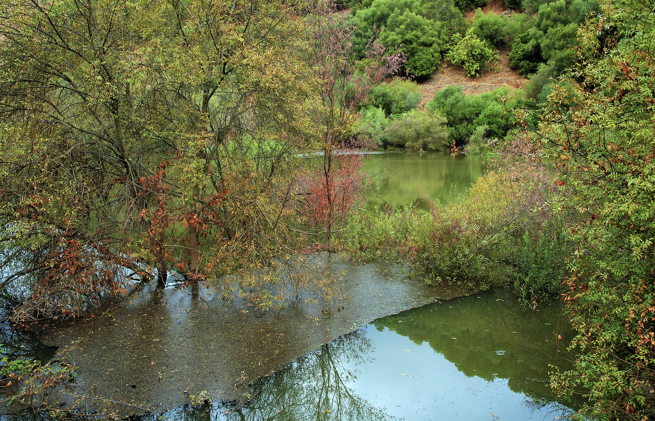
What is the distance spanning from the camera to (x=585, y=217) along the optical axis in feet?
16.2

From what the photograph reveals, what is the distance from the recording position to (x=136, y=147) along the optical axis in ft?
22.3

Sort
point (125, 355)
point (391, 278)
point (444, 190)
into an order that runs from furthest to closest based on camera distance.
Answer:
point (444, 190), point (391, 278), point (125, 355)

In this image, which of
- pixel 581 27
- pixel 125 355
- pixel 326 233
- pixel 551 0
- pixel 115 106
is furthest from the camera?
pixel 551 0

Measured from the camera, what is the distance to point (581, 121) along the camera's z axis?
12.2 feet

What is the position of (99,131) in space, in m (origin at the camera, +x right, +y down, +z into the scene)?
(-3.41, -1.17, 6.37)

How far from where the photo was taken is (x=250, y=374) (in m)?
4.77

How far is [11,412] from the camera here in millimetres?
4098

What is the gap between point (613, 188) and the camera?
352cm

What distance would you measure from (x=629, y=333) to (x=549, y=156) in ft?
5.43

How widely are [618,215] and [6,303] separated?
7.90 meters

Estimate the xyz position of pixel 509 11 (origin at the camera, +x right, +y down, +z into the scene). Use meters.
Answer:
(24.15, -26.32, 56.47)

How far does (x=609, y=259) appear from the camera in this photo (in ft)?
12.1

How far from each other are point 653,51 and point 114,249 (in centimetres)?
682

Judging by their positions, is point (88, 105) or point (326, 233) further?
point (326, 233)

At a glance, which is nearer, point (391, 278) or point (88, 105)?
point (88, 105)

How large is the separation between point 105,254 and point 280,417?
3.39 meters

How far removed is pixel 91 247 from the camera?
6090mm

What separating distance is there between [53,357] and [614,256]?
606cm

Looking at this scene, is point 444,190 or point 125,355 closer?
point 125,355

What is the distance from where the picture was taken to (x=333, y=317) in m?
6.20

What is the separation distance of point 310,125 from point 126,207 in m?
3.19

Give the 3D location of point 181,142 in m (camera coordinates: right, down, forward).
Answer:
(-2.19, -1.02, 6.38)
